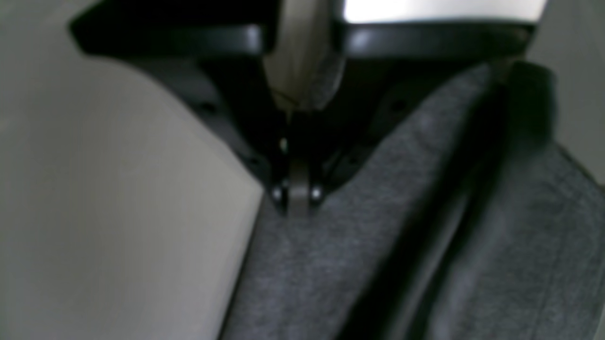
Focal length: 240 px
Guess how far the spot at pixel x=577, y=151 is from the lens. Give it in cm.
Around 18.6 cm
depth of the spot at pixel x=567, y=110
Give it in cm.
Around 18.3 cm
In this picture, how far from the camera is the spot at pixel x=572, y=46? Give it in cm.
Around 18.9 cm
